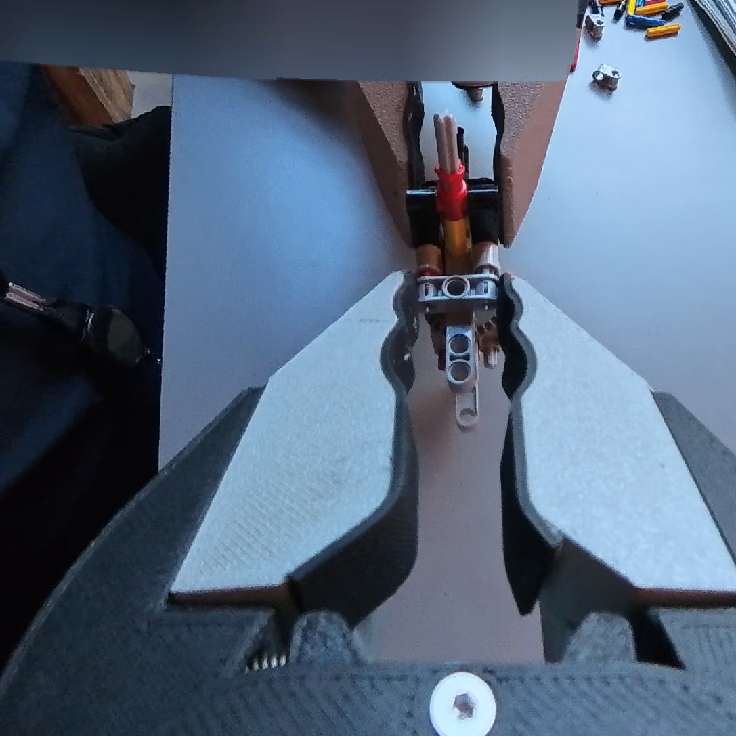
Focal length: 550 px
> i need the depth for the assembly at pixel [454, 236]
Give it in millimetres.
approximately 145 mm
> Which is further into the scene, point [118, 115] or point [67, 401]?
point [118, 115]
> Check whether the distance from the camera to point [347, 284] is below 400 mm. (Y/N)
Y
